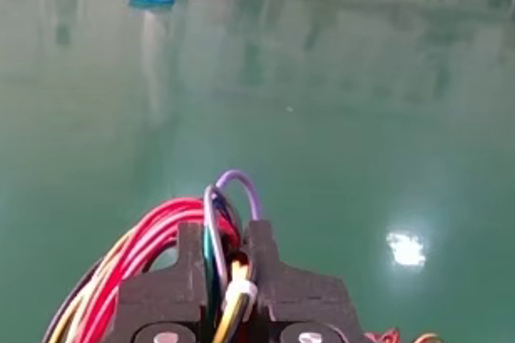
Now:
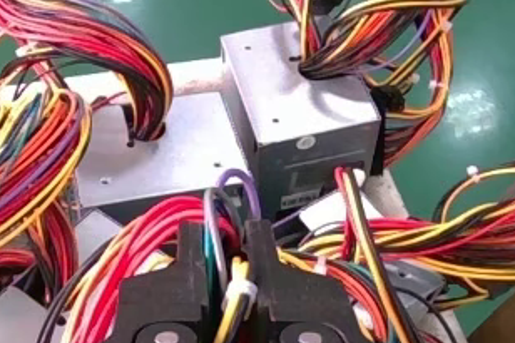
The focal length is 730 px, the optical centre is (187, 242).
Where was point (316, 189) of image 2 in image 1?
out of view
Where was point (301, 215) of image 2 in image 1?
out of view
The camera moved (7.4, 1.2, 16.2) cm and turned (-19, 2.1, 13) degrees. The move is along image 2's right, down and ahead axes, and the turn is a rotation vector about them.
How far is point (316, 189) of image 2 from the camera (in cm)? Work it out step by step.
In image 1: out of view, so can't triangulate
Depth by eye ≈ 41.1 cm
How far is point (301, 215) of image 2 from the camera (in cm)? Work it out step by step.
In image 1: out of view, so can't triangulate
Depth by eye ≈ 34.5 cm
